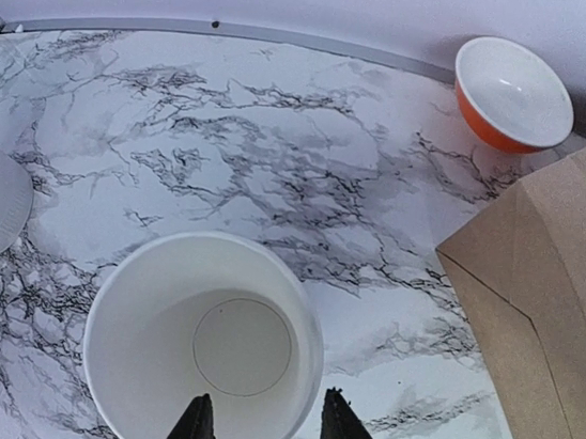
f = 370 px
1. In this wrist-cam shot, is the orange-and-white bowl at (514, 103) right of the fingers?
yes
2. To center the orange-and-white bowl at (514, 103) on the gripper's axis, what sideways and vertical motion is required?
right: 23 cm and up: 7 cm
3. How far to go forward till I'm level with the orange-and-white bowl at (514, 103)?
23 cm
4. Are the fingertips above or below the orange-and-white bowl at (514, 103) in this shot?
below
